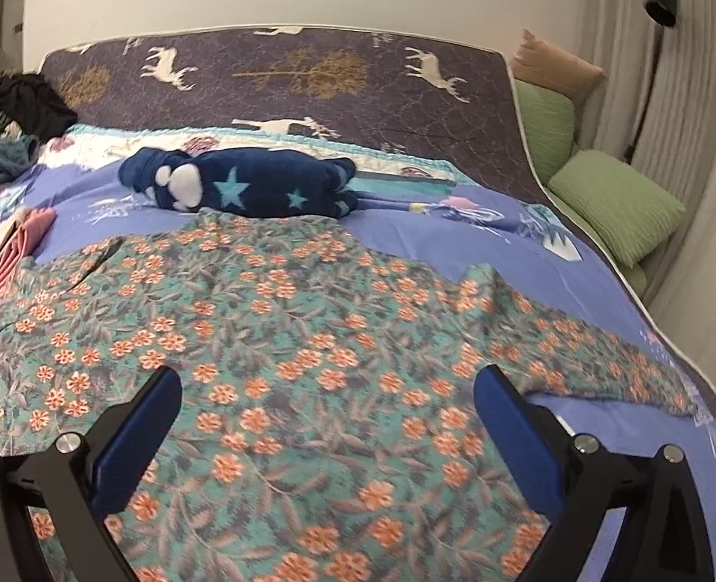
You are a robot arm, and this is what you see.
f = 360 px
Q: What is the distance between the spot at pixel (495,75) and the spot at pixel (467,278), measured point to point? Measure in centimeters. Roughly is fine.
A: approx 119cm
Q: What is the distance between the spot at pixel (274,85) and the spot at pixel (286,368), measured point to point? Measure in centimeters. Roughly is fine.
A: approx 108cm
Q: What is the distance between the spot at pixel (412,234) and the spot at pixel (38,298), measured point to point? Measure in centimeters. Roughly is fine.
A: approx 45cm
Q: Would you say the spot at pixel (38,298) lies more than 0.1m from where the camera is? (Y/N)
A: Y
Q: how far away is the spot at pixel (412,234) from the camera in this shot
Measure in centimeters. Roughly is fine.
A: About 47cm.
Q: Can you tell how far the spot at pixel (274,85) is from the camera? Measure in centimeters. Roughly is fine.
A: Approximately 103cm.
